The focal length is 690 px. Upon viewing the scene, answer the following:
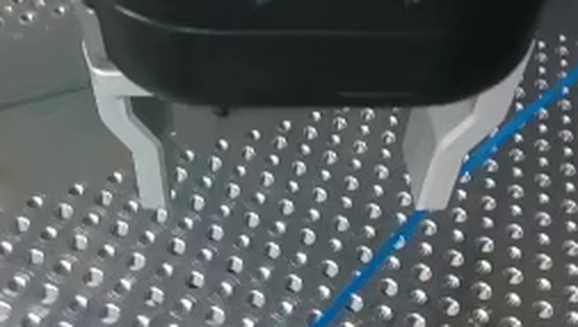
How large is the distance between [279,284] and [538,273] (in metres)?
0.127

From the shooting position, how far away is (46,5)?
423 mm

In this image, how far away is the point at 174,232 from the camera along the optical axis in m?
0.325

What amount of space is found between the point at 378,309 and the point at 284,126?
11.9cm

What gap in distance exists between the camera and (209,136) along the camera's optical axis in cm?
37.1

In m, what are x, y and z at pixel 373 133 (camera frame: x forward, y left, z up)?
(0.392, -0.047, 0.017)

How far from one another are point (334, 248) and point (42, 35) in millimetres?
215

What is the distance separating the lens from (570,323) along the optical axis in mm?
328

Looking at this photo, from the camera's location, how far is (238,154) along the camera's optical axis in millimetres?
365

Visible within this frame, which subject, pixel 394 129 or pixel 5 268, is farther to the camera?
pixel 394 129

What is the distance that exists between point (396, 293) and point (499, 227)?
0.241 ft

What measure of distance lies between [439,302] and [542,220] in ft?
0.286

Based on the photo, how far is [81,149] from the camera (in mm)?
349

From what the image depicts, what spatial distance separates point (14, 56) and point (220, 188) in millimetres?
148

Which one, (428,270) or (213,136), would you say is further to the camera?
(213,136)

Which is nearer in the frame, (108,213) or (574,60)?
(108,213)

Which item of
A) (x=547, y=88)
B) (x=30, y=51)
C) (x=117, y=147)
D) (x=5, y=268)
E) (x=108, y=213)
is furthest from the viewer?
(x=547, y=88)

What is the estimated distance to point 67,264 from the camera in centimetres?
30.4

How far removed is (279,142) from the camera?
0.377 meters

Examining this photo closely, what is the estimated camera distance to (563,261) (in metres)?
0.352

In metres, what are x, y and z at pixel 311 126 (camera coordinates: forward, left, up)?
(0.388, -0.013, 0.020)

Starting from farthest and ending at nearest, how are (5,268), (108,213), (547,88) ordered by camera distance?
1. (547,88)
2. (108,213)
3. (5,268)

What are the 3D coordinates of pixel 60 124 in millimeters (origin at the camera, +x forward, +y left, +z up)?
(358, 120, 20)
